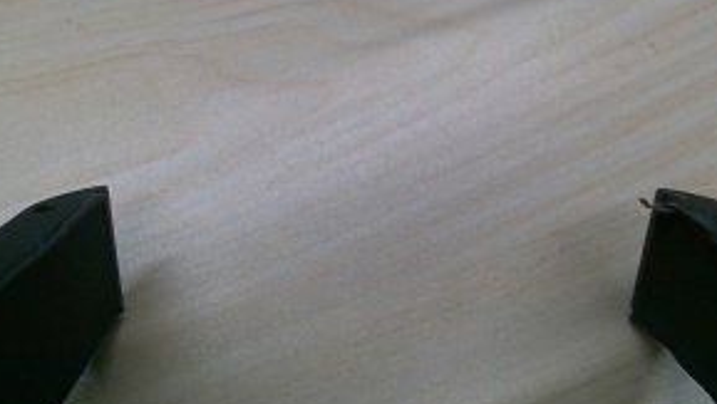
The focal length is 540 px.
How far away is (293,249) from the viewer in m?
0.11

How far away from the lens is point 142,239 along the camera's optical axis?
4.13 inches

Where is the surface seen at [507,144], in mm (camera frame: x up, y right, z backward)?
(12, 32, -117)

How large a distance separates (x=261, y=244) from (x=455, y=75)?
5.8cm

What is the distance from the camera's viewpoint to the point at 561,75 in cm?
12.5

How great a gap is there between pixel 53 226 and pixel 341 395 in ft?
0.18

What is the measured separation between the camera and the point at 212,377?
0.313 ft

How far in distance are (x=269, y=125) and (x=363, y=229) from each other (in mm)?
31

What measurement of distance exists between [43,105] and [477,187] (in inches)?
3.82

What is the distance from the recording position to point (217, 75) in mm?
121

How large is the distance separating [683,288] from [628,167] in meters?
0.05

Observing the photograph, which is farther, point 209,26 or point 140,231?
point 209,26

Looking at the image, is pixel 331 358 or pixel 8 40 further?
pixel 8 40

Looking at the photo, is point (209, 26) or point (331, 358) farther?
point (209, 26)

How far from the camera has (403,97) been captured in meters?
0.12

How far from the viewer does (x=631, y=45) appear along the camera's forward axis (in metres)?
0.13

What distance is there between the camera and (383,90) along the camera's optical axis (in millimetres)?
121

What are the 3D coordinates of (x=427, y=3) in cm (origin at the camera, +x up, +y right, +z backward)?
(4.9, 1.7, -13.2)

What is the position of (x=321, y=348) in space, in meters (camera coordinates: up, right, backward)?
(-0.026, -0.007, -0.098)

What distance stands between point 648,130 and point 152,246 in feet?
0.35

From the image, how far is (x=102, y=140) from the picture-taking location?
0.11 meters
